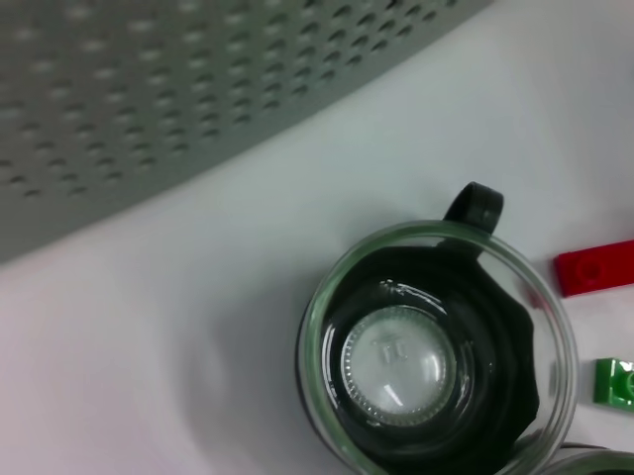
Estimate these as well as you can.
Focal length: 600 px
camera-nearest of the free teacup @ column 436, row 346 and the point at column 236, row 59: The point at column 236, row 59.
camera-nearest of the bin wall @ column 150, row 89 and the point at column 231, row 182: The bin wall @ column 150, row 89.
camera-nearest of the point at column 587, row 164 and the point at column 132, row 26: The point at column 132, row 26.
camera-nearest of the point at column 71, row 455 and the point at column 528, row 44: The point at column 71, row 455.
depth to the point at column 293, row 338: 8.1 inches.
